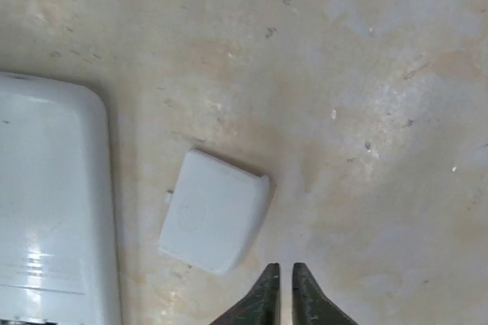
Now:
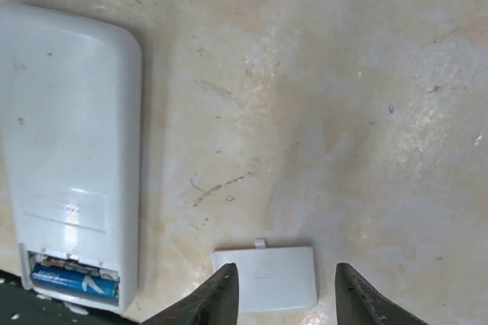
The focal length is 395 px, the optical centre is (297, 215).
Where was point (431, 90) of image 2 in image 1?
[405, 124]
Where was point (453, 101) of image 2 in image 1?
[428, 133]
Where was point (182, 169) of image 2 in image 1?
[158, 220]
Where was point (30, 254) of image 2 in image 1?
[2, 322]
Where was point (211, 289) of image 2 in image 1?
on the gripper
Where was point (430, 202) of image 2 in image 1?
[412, 230]
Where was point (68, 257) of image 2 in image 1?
[45, 321]
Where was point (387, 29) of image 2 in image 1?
[358, 69]
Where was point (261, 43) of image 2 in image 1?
[230, 90]
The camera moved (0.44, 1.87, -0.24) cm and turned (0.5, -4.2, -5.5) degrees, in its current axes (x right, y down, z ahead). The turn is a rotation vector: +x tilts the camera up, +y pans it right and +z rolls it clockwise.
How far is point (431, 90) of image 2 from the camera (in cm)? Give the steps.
In image 1: (405, 124)
Lens distortion: small
Corrected for the turn = (405, 124) rotated by (-0.5, 4.2, 5.5) degrees = (445, 138)
Shift in y = 138 - 90 = 48 px
Pixels from centre = 138 - 215 = -77 px
Depth = (focal length · move down - pixels from centre · move ahead) / shift = (395 · 1.87 - (-77) · (-0.24)) / 48 = (738.65 - 18.48) / 48 = 720.17 / 48 = 15.0 cm
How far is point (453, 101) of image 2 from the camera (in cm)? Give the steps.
In image 1: (428, 133)
Lens distortion: small
Corrected for the turn = (428, 133) rotated by (-0.5, 4.2, 5.5) degrees = (468, 149)
Shift in y = 149 - 101 = 48 px
Pixels from centre = 149 - 215 = -66 px
Depth = (focal length · move down - pixels from centre · move ahead) / shift = (395 · 1.87 - (-66) · (-0.24)) / 48 = (738.65 - 15.84) / 48 = 722.81 / 48 = 15.1 cm
